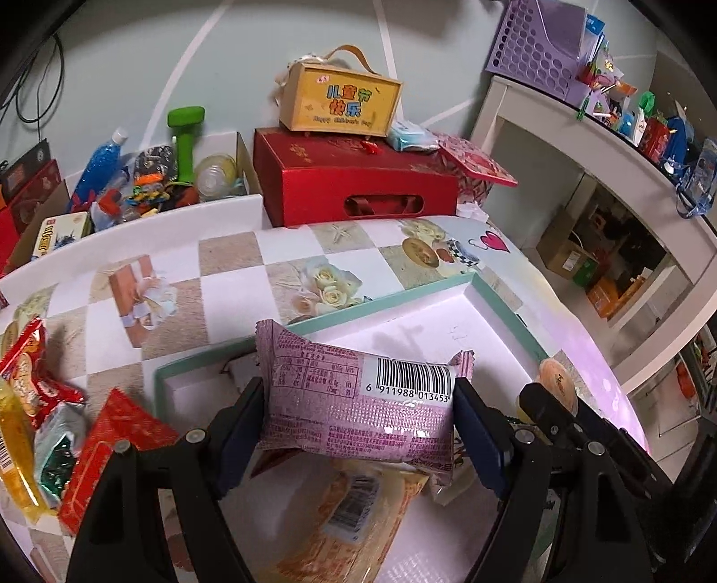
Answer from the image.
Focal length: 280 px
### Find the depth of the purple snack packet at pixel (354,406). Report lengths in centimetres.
9.8

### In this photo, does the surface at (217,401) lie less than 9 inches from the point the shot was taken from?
yes

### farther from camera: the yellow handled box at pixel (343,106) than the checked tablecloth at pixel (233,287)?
yes

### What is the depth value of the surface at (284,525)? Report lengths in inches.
4.8

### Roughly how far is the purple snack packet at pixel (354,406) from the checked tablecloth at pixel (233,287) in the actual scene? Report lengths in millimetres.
173

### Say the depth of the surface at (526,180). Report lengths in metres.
0.946

